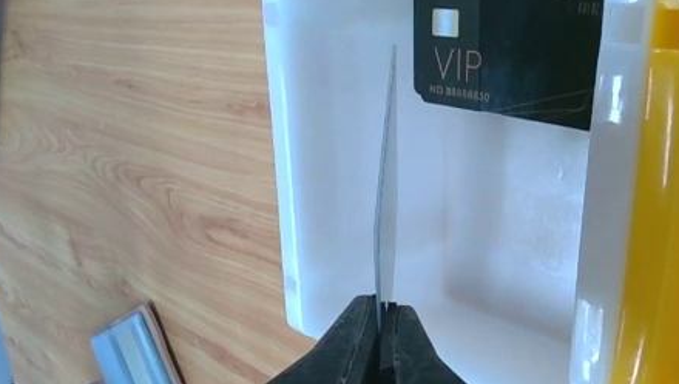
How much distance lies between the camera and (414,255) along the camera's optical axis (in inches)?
10.37

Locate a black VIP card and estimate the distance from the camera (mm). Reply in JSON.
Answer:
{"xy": [513, 22], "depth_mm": 197}

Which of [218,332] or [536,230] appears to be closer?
[536,230]

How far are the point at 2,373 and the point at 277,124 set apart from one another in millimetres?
927

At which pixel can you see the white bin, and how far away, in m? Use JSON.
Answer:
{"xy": [286, 99], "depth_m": 0.210}

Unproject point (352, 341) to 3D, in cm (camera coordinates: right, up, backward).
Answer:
(0.3, -2.6, -11.6)

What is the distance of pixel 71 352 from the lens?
0.706 meters

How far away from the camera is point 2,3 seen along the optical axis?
23.30 inches

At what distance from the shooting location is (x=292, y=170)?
21.6 centimetres

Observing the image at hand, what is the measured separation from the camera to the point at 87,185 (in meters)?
0.558

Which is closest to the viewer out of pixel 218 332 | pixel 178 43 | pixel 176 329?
pixel 178 43

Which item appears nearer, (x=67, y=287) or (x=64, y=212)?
(x=64, y=212)

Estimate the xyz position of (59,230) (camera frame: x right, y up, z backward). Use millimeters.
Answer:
(-255, -37, -635)

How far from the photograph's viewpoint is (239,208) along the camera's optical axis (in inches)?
15.52

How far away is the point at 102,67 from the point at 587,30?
0.385 meters

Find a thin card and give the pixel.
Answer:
(385, 192)

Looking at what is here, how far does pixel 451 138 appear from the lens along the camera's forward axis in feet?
0.847

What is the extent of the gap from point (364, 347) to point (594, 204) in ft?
0.197

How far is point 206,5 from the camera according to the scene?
371 mm

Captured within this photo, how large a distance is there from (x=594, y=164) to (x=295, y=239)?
4.49 inches
